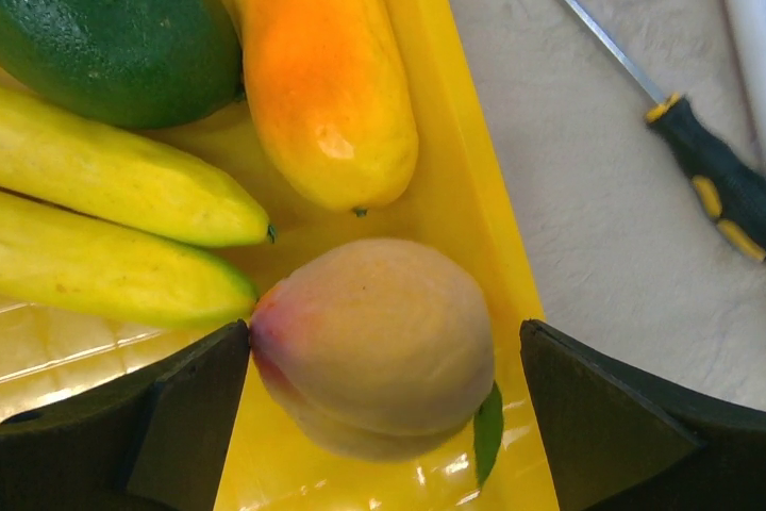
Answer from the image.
[request] How much farther forward along the gripper's pointing direction is the screwdriver than the fingertips? I need it in cm.
[reply] roughly 8.9 centimeters
[request] How far laterally do the gripper fingers have to travel to be aligned with the screwdriver? I need it in cm.
[reply] right by 17.7 centimeters
